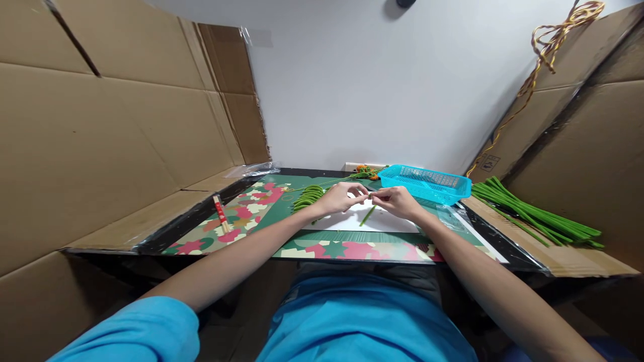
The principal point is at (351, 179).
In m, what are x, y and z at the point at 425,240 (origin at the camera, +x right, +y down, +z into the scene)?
(0.158, 0.174, 0.346)

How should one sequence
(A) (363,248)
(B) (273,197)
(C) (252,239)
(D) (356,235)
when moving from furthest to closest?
(B) (273,197)
(D) (356,235)
(A) (363,248)
(C) (252,239)

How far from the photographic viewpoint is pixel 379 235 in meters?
0.353

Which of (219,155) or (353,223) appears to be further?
(219,155)

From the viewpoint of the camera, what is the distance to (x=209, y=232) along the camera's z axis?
0.328m

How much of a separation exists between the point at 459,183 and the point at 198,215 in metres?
0.782

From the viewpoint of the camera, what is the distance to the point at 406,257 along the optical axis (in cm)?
30.1

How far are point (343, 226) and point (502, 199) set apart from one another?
1.699ft

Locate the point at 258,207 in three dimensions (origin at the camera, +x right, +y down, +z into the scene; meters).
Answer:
(-0.244, 0.094, 0.420)

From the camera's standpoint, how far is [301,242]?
0.319 meters

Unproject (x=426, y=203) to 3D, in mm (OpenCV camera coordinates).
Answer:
(232, 98, 500)

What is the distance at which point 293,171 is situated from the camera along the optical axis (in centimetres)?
69.6

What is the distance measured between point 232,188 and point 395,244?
51.1cm

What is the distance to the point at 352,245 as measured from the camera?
322 millimetres

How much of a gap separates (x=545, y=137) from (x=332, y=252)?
690 mm

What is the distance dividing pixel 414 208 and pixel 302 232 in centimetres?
24.8

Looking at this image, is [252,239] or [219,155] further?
[219,155]

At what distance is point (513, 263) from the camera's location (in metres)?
0.312

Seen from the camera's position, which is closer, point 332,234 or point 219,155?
point 332,234

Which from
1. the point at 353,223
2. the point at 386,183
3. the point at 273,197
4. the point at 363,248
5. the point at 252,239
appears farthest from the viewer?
the point at 386,183

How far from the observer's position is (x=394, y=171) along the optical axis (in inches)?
27.33

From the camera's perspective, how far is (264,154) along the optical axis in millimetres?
666

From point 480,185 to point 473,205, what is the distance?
0.503ft
